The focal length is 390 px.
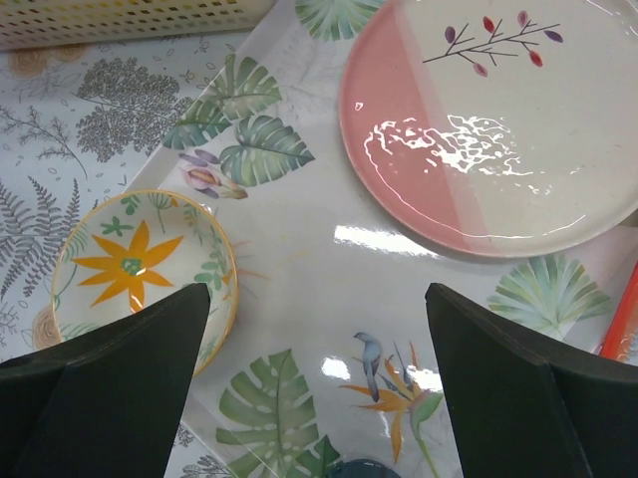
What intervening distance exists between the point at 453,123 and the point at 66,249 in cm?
26.0

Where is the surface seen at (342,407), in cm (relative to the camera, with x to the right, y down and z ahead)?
(1.5, 10.7, 25.4)

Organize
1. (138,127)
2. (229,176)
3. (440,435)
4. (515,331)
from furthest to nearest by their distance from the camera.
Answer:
(138,127) > (229,176) > (440,435) > (515,331)

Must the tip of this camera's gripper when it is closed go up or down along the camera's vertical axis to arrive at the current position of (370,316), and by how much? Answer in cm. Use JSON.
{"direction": "down", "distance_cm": 2.9}

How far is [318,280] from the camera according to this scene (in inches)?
10.49

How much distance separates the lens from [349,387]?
255 mm

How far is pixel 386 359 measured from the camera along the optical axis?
0.254 m

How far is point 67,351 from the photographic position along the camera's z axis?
83 millimetres

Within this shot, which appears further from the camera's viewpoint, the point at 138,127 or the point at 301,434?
the point at 138,127

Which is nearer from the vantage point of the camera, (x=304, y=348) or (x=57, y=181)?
(x=304, y=348)

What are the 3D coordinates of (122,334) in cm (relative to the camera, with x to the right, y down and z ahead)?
(-4.7, 2.2, 9.4)

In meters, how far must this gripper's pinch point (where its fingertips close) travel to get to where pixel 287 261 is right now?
0.124

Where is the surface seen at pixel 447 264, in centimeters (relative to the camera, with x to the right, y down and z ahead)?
(8.3, 1.4, 25.5)

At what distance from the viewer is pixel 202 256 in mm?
269

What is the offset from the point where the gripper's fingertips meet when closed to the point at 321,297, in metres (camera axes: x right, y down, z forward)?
(0.003, 0.017, 0.116)

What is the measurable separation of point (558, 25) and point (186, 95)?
0.272 m

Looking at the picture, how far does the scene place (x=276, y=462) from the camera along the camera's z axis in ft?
0.842

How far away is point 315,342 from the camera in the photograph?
0.859 feet

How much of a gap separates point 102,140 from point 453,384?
1.045 ft

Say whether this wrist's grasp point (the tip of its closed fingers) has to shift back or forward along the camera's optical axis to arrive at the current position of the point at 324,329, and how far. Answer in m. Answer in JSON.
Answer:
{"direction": "forward", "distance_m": 0.113}

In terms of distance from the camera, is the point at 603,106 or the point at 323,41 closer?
the point at 603,106

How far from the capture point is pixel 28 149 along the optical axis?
12.76 inches

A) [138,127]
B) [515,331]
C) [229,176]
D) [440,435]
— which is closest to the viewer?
[515,331]

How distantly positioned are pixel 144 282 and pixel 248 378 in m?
0.100

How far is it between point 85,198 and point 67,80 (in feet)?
0.354

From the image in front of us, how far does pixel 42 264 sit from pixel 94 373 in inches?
11.45

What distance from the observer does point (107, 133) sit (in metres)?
0.315
